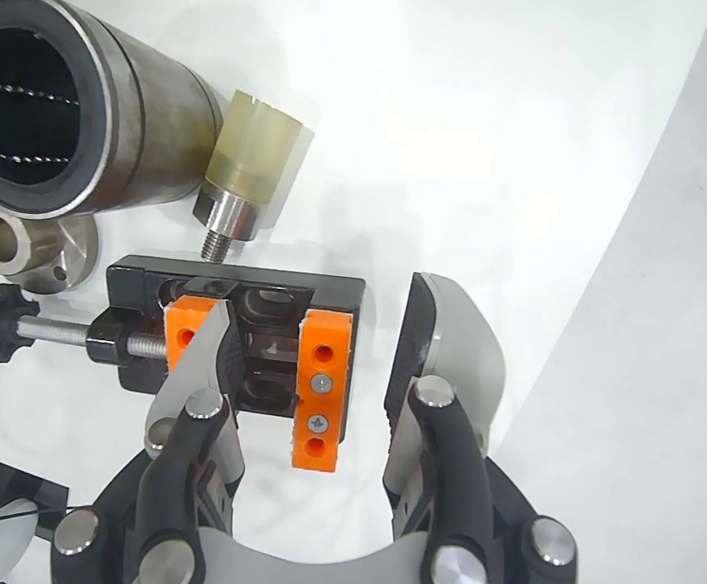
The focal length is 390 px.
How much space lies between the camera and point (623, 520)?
905mm

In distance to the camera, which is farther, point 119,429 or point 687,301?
point 687,301

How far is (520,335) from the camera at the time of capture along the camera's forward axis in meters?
0.172

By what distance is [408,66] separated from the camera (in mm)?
140

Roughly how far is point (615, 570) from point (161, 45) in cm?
130.5

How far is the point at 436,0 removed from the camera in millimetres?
133

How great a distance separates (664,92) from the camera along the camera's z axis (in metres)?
0.141

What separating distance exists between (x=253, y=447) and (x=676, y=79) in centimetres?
23.4

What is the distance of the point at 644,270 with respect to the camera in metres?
0.762

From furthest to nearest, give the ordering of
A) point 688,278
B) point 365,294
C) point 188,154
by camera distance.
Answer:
point 688,278, point 365,294, point 188,154

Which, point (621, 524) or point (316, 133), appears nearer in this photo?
point (316, 133)

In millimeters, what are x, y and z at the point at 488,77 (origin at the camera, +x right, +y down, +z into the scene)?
(49, -76, 141)

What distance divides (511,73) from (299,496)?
0.212 m

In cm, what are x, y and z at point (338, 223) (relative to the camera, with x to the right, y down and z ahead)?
(-0.6, -2.6, 15.9)

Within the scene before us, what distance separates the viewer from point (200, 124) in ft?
0.396

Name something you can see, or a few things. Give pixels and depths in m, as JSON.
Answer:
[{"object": "vise", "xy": [275, 292], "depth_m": 0.130}]

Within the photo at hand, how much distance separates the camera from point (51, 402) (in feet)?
0.628

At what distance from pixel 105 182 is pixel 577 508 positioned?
1105 millimetres
